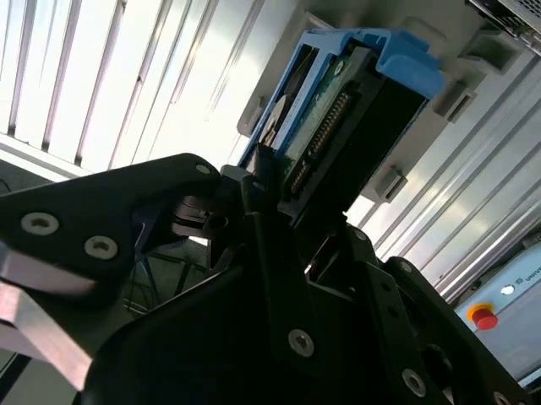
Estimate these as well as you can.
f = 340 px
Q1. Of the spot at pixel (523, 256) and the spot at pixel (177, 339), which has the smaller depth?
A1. spot at pixel (177, 339)

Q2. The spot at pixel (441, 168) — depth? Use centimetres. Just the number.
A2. 40.8

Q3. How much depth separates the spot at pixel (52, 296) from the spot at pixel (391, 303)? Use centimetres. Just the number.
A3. 2.4

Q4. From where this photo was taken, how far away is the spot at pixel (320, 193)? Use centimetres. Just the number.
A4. 11.6

